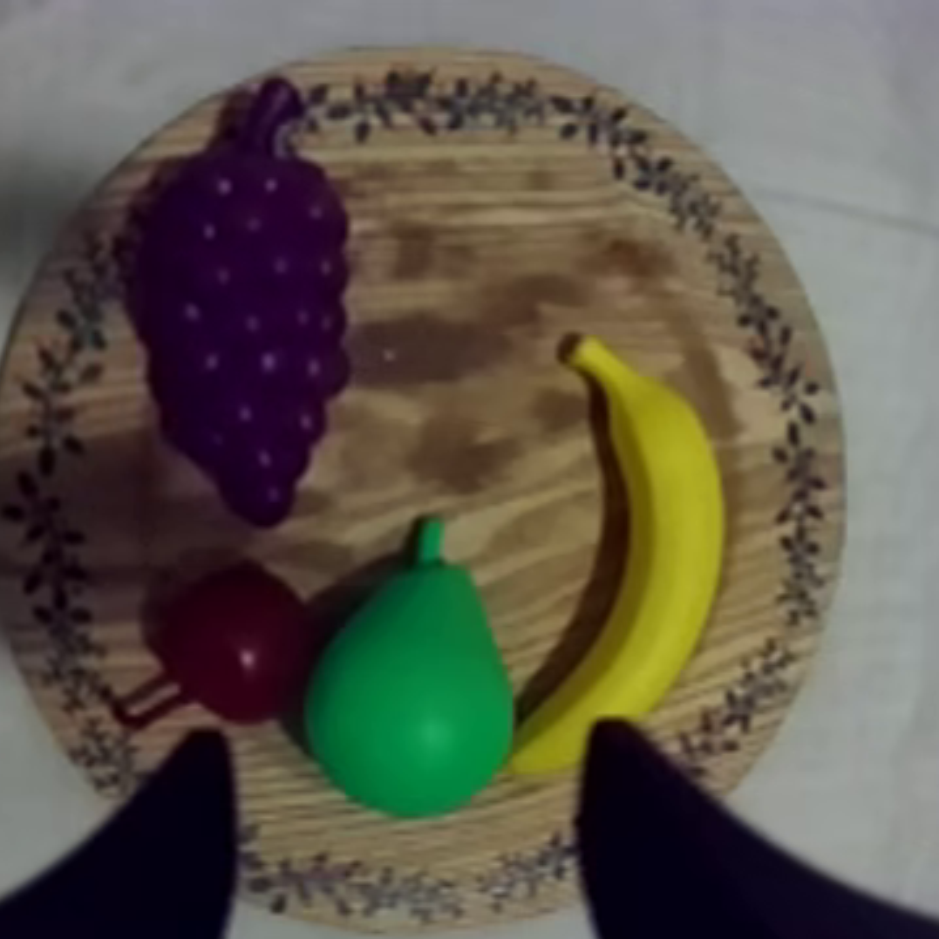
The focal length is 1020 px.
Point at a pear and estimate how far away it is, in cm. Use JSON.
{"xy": [411, 697], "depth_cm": 31.0}
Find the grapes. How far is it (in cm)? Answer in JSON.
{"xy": [241, 315], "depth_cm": 29.6}
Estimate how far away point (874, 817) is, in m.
0.41
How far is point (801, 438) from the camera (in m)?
0.38
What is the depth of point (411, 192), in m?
0.35
